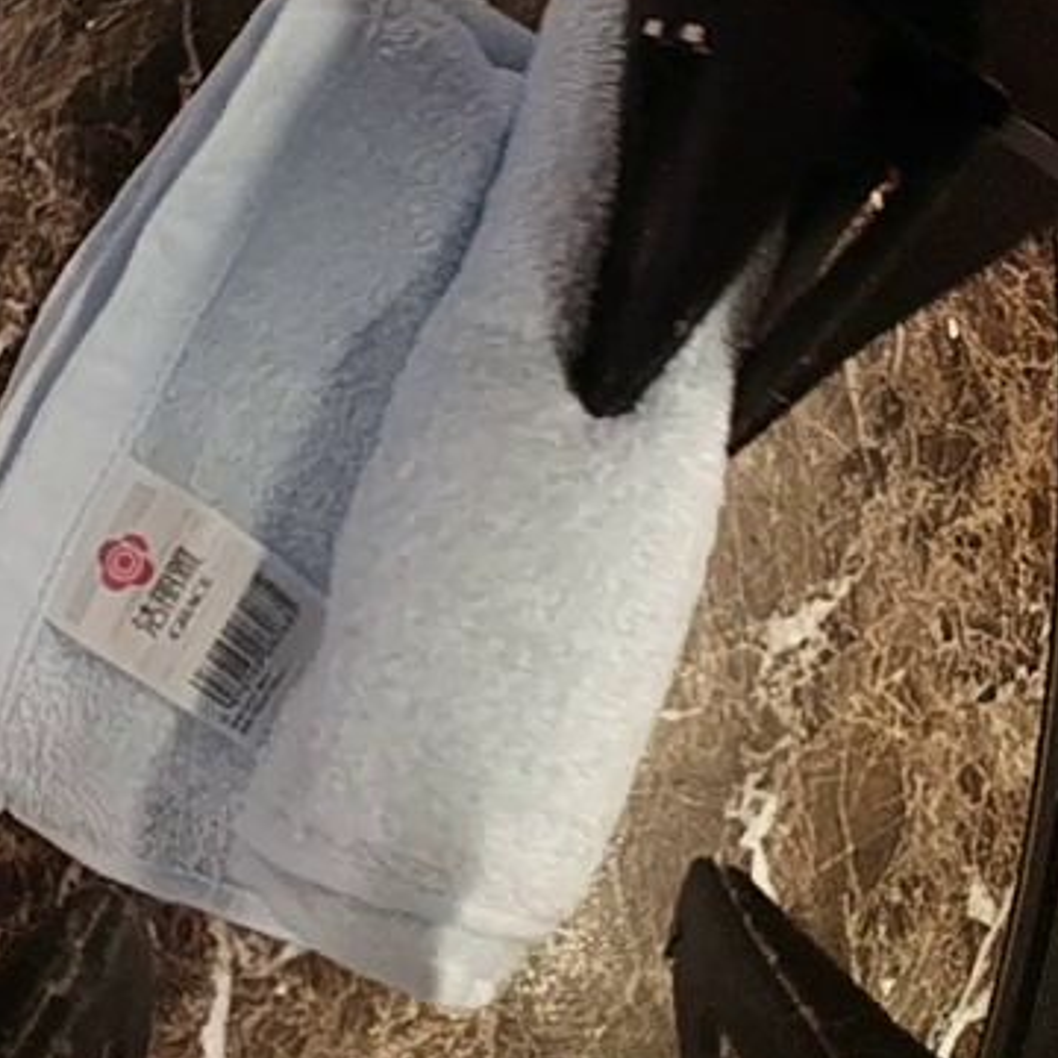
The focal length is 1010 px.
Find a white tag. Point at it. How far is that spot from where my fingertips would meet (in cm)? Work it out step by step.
Where the fingertips would meet: pixel (414, 929), depth ≈ 9.2 cm
White tag: pixel (168, 595), depth ≈ 15.9 cm
Forward = object depth - fingertip depth = 15.9 - 9.2 = 6.7 cm
Right of the fingertips ≈ -3.8 cm
Down from the fingertips ≈ -2.2 cm
Straight-line distance = √(forward² + right² + down²) = √(6.7² + (-3.8)² + (-2.2)²) = 8.0 cm
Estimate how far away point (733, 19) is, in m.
0.119
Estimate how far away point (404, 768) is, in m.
0.130
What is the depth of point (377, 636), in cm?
14.1
